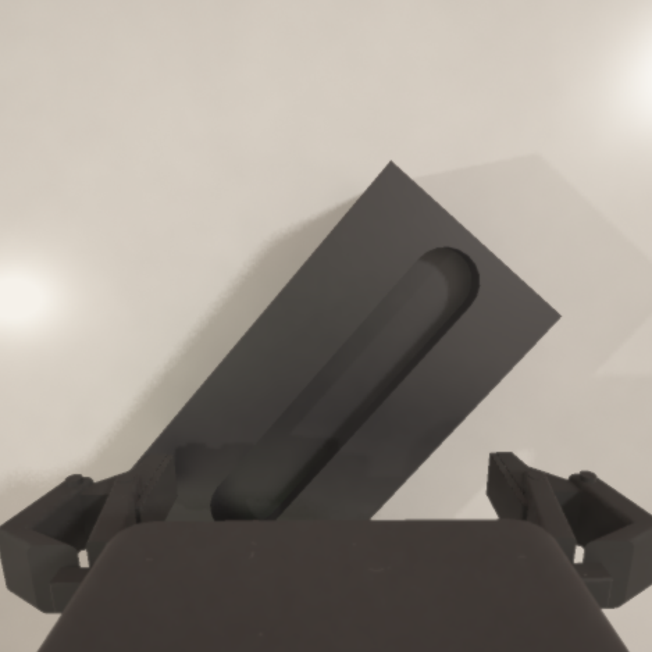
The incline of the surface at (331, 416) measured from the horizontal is 0°.
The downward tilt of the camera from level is 82°.
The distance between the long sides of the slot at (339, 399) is 2 cm.
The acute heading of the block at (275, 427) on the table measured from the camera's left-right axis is 49°.
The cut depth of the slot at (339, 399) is 1 cm.
